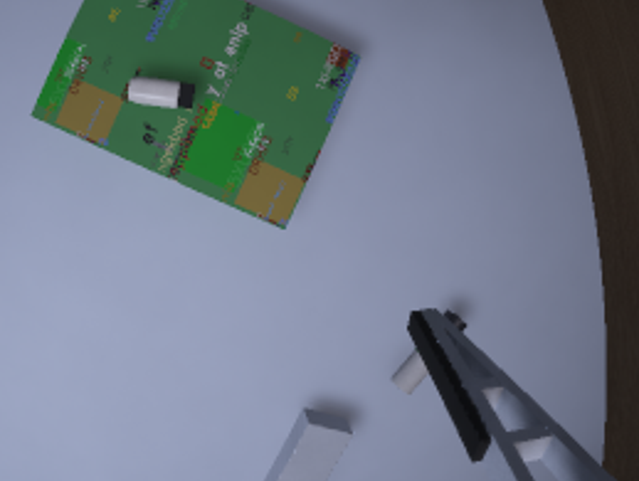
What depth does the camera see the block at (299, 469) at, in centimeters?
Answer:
36.0 cm
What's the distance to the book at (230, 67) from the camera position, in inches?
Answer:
11.7 in
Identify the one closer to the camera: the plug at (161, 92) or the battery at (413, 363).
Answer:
The plug
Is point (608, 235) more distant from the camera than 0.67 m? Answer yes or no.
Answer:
Yes
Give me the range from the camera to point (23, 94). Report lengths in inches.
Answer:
11.3 in
